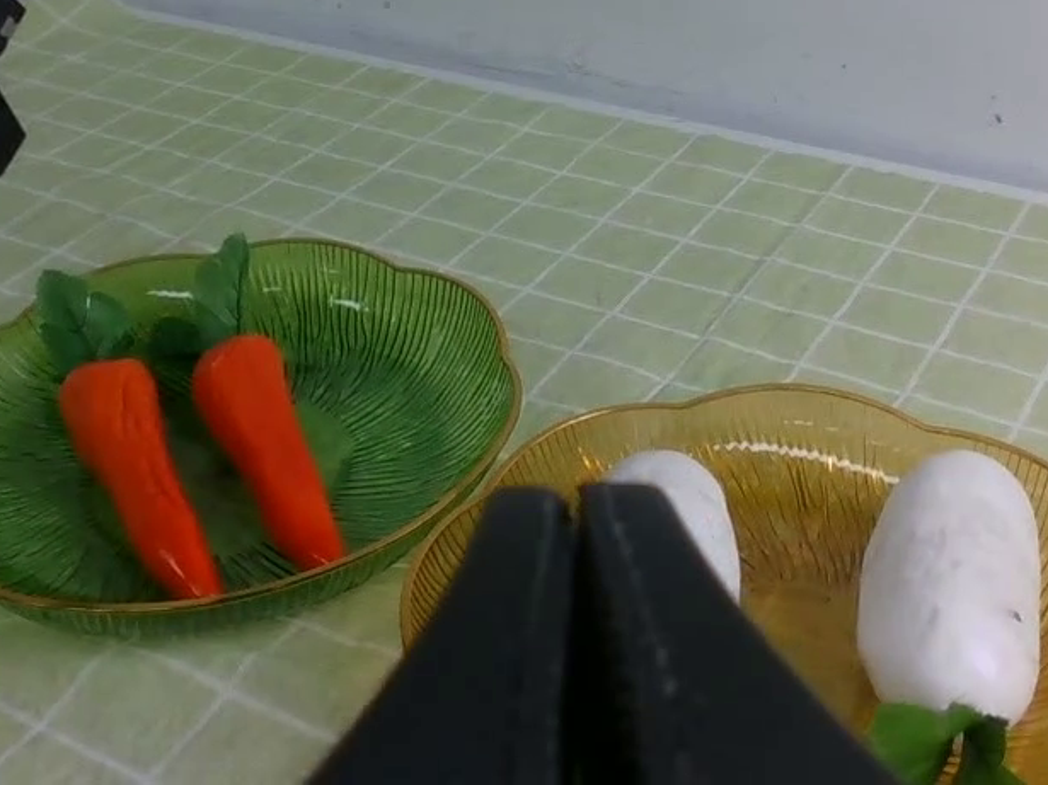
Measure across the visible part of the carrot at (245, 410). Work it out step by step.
Actual size: about 3.5 cm
Edges: (206, 423), (290, 396)
Apparent size = sqrt((290 - 206)^2 + (423 - 396)^2) = 88 px
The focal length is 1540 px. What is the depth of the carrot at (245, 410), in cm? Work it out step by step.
Distance = focal length * actual size / apparent size = 1540 * 3.5 / 88 = 61.2 cm
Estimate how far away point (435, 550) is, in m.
0.55
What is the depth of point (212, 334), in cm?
68.6
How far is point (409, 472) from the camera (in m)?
0.62
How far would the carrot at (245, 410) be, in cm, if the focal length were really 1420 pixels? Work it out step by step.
Distance = focal length * actual size / apparent size = 1420 * 3.5 / 88 = 56.5 cm
